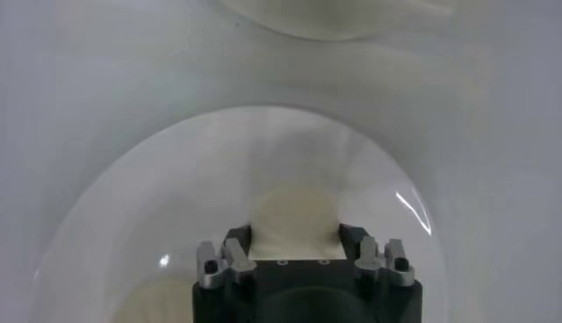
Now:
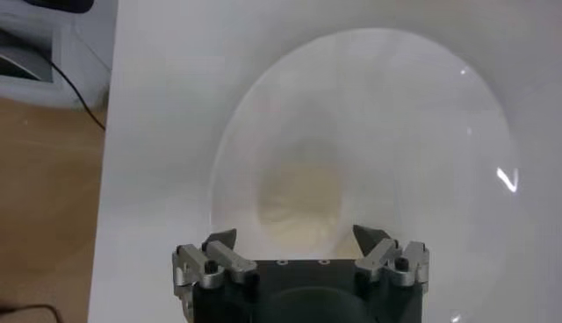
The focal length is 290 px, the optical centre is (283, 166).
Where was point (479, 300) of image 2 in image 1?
out of view
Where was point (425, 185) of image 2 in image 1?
hidden
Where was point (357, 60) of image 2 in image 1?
[218, 144]
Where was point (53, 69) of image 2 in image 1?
out of view
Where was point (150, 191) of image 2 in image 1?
out of view
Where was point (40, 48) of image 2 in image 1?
out of view
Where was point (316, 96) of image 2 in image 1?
[173, 193]
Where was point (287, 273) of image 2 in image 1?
on the gripper
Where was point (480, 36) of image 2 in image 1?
[380, 91]
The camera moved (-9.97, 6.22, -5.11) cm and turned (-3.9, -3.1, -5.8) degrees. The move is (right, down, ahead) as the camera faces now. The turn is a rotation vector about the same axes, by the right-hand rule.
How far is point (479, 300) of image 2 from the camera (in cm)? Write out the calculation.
In image 1: out of view, so can't triangulate
Depth ≈ 30.3 cm
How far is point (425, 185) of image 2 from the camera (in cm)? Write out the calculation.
In image 1: hidden, so can't triangulate
Depth ≈ 30.1 cm
